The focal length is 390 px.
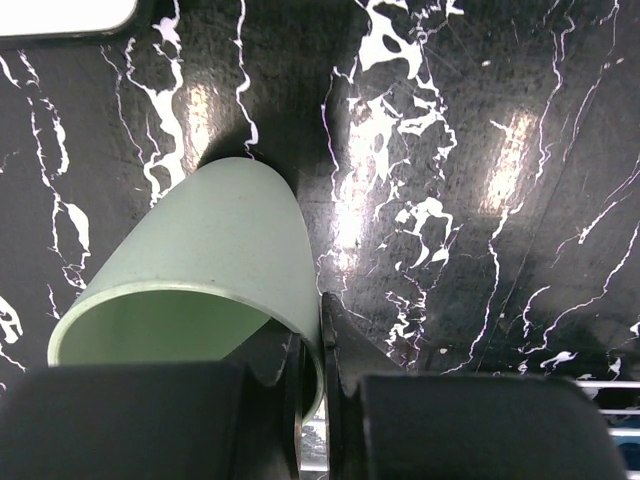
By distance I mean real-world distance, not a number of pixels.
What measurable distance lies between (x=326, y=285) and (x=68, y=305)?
0.153m

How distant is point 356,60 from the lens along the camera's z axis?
0.167m

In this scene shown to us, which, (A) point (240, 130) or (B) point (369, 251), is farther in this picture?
(B) point (369, 251)

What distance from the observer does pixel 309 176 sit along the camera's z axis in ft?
0.633

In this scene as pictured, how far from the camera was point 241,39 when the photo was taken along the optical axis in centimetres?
16.2

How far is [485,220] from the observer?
207 millimetres

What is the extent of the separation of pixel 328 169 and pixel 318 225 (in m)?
0.031

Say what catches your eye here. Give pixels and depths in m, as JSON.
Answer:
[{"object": "pale green cup", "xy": [200, 260], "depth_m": 0.095}]

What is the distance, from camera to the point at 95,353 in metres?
0.114

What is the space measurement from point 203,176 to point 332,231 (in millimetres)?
80

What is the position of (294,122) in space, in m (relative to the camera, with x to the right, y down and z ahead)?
(-0.012, -0.056, 0.180)

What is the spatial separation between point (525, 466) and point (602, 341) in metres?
0.286

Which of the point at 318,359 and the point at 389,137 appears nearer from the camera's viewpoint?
the point at 318,359

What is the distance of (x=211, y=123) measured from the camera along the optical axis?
0.587ft

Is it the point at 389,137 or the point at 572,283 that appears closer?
the point at 389,137

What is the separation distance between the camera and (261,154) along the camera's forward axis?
0.187 metres

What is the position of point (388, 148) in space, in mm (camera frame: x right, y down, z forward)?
(32, -46, 187)

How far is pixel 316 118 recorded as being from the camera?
179 mm
